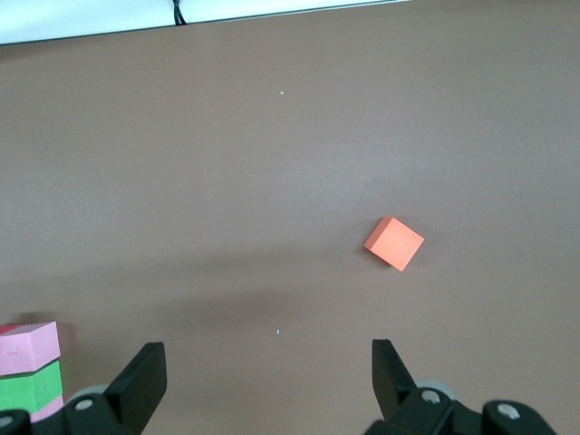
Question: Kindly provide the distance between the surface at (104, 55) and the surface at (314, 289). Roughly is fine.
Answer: 0.54 meters

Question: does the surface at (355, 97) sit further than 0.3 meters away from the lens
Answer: yep

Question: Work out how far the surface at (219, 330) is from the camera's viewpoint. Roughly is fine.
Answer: 0.61 meters

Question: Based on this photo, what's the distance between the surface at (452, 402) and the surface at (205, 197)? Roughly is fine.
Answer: 0.54 meters

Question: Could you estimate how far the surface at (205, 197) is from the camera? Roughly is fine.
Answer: 0.60 meters

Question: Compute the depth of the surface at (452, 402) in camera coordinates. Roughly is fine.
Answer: 0.10 meters

